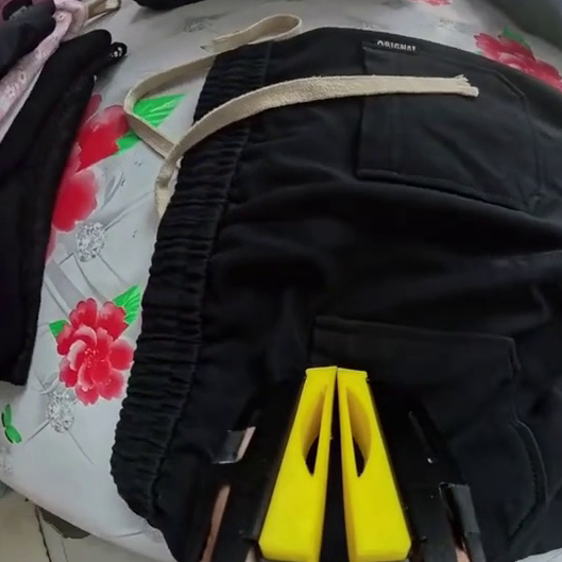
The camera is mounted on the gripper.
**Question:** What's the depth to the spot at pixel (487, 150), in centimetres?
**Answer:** The spot at pixel (487, 150) is at a depth of 19.4 cm.

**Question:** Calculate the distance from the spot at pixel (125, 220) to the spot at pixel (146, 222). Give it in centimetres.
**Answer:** Measured in 3D, the distance from the spot at pixel (125, 220) to the spot at pixel (146, 222) is 2.0 cm.

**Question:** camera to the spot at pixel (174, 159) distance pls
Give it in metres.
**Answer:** In this image, the depth of the spot at pixel (174, 159) is roughly 0.226 m.

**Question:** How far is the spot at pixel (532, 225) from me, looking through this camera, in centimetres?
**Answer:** The camera is separated from the spot at pixel (532, 225) by 16.9 cm.

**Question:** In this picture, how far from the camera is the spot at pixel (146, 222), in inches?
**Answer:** From where the picture was taken, the spot at pixel (146, 222) is about 8.9 in away.

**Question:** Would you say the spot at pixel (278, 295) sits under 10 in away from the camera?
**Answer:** Yes

